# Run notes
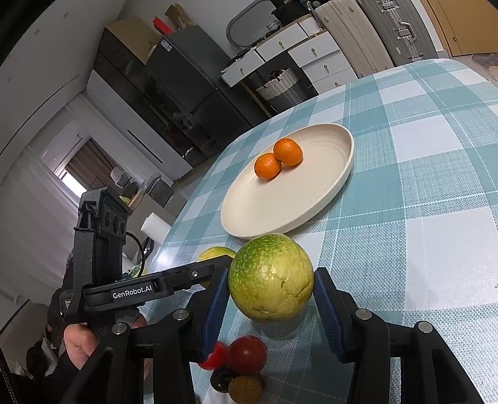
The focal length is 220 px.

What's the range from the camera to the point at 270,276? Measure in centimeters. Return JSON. {"answer_cm": 10.2}
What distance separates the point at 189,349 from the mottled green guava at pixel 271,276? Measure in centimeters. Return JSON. {"answer_cm": 5.5}
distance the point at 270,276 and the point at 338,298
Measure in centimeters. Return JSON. {"answer_cm": 3.5}
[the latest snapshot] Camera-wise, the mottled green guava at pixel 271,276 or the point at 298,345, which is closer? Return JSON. {"answer": "mottled green guava at pixel 271,276"}
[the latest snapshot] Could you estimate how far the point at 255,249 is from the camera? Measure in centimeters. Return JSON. {"answer_cm": 11.6}
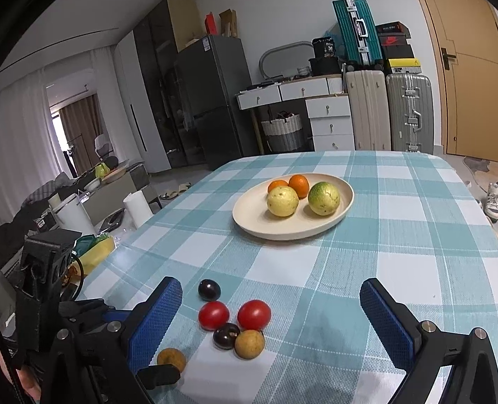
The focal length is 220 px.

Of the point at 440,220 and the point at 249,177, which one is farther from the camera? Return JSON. {"answer": "point at 249,177"}
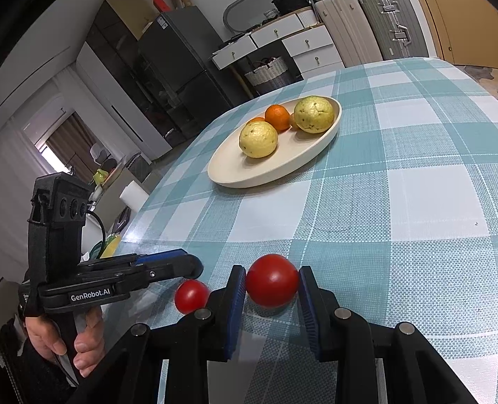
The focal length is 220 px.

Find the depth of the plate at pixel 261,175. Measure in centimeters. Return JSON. {"answer_cm": 24.5}
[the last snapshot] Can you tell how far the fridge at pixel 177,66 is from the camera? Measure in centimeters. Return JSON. {"answer_cm": 207.3}
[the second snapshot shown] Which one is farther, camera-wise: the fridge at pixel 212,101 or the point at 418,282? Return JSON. {"answer": "fridge at pixel 212,101"}
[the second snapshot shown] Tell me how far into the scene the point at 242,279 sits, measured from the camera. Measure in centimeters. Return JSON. {"answer_cm": 28.9}
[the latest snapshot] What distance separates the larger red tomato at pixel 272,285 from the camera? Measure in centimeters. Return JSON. {"answer_cm": 11.4}
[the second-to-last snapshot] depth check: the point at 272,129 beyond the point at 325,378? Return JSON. {"answer": true}
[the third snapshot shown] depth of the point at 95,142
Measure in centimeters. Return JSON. {"answer_cm": 360.3}
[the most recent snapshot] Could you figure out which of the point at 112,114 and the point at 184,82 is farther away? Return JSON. {"answer": "point at 112,114"}
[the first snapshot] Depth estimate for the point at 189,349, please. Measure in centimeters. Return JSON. {"answer_cm": 6.0}
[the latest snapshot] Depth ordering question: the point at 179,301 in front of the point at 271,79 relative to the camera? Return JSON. {"answer": true}
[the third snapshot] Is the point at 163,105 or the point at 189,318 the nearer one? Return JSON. {"answer": "point at 189,318"}
